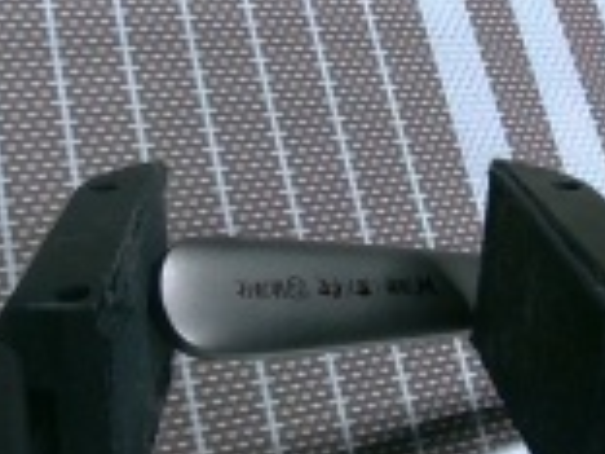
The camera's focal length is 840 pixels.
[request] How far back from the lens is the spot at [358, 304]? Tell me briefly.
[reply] Estimated at 108 millimeters.
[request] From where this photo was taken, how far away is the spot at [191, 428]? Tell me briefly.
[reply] Roughly 140 millimeters.
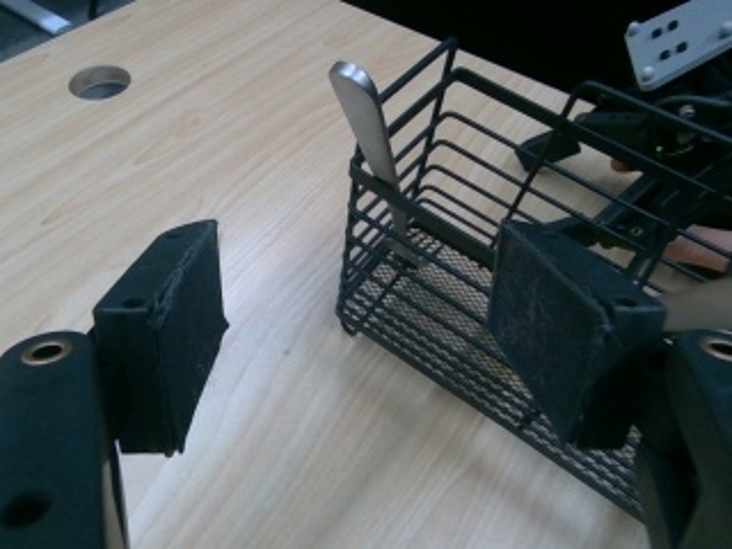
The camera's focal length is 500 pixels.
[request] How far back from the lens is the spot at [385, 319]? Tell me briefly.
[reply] Estimated at 284 millimeters.
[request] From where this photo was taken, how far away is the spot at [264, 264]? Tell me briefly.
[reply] Roughly 305 millimeters.
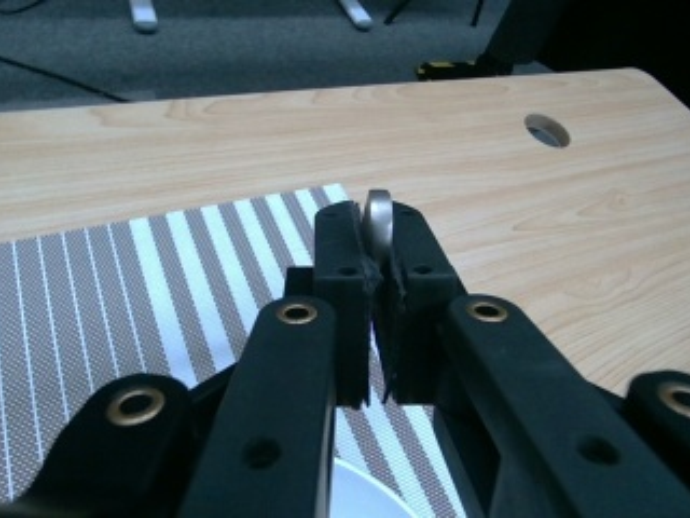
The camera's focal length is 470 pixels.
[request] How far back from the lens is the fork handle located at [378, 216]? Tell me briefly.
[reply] Estimated at 98 millimeters.
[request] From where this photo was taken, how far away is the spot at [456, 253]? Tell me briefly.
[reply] Roughly 343 millimeters.
